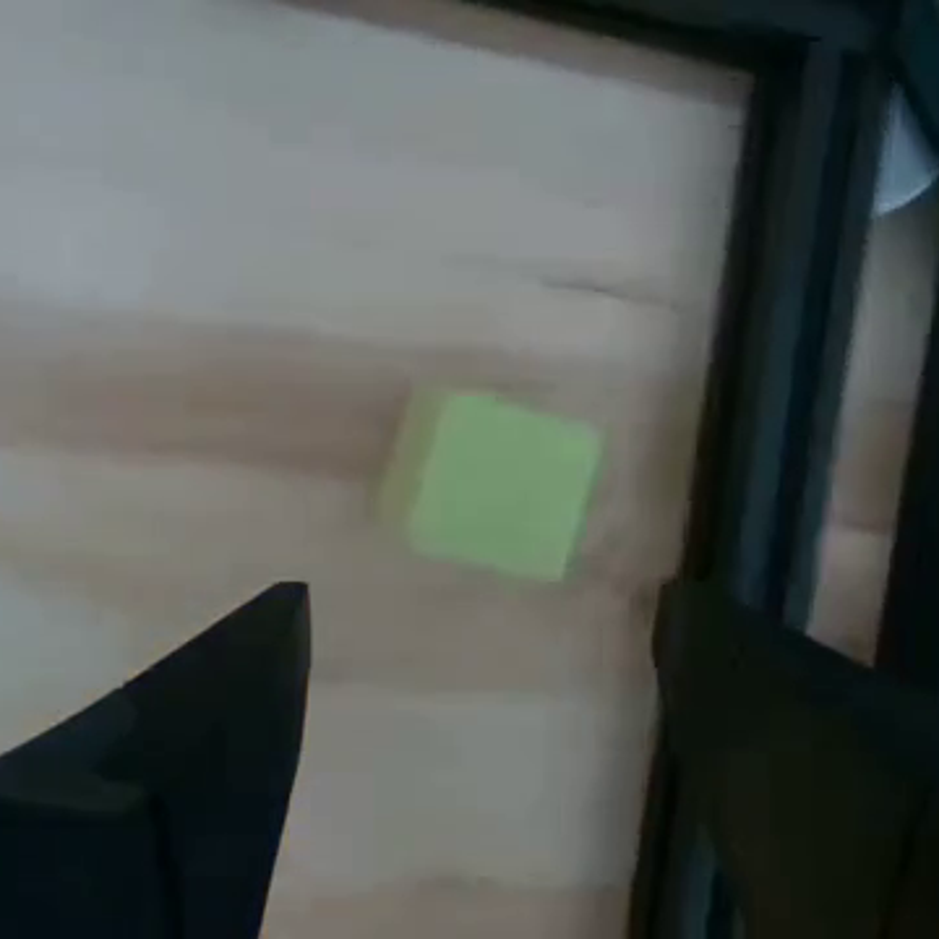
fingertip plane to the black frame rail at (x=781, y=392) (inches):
2.6
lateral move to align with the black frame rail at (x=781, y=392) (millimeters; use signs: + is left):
-64
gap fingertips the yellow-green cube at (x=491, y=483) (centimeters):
4.2
